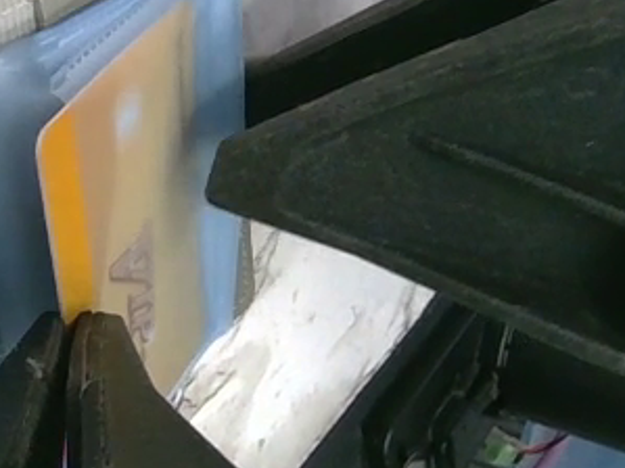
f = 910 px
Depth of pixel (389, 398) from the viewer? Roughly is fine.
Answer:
319 millimeters
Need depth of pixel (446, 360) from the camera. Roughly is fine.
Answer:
339 millimeters
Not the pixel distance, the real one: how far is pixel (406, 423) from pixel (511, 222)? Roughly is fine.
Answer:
170 millimeters
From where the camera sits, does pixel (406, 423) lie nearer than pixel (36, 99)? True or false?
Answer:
False
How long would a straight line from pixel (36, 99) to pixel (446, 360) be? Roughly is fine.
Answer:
230 millimeters
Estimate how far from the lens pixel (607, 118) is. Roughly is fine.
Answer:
156 millimeters
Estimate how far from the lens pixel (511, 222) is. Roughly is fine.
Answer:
164 millimeters
